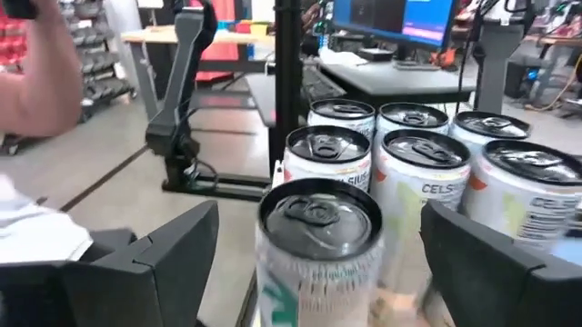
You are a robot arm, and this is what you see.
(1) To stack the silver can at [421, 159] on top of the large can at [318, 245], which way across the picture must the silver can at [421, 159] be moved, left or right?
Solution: Left
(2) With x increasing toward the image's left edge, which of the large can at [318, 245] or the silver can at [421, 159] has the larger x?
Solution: The large can
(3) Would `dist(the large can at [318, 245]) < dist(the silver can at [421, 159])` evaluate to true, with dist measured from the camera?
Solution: Yes
